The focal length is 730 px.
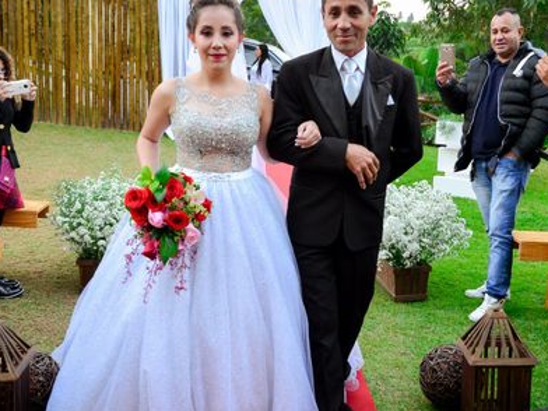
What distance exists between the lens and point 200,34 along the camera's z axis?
3517 mm

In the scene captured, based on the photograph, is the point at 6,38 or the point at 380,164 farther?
the point at 6,38

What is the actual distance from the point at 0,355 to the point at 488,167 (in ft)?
11.9

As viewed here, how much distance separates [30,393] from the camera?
3.67 meters

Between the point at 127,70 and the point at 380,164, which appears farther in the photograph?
the point at 127,70

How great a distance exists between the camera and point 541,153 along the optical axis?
17.6 feet

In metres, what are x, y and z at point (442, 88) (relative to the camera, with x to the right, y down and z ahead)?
(1.28, -0.89, 5.47)

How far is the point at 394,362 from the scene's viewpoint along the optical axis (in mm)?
4670

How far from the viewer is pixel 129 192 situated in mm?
3113

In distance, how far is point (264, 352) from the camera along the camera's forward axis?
10.9 feet

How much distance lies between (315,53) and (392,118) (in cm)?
48

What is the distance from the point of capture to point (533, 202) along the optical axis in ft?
34.5

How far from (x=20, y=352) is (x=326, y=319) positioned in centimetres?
146

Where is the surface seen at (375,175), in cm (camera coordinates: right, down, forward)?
(46, -14, 331)

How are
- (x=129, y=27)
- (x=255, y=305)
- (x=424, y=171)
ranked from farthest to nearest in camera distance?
(x=129, y=27) > (x=424, y=171) > (x=255, y=305)

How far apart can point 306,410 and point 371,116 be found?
1376 mm

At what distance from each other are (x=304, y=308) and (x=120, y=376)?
0.88 metres

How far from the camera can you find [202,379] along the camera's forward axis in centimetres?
324

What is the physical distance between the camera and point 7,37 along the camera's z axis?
16.0 m

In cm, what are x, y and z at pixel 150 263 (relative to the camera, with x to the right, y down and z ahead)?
(-55, 26, 333)

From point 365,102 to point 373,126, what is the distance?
0.12 meters

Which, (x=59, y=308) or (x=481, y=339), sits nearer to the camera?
(x=481, y=339)

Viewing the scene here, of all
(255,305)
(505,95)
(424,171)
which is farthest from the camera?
(424,171)
